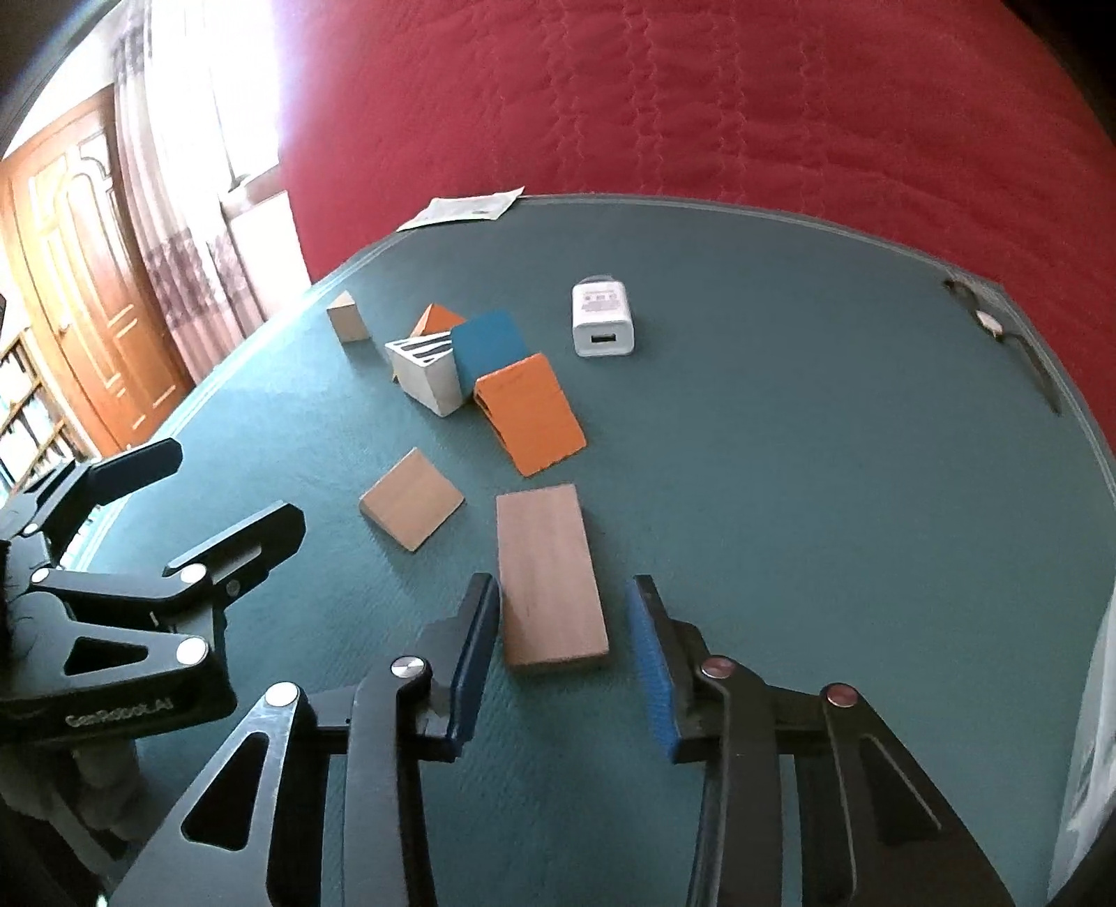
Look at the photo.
Q: the long plain wedge seen at [552, 580] how wide
In cm, please. Number only.
A: 2.7
Q: How far away from the viewer does the long plain wedge seen at [552, 580] sit (cm)? Number only.
A: 11.6
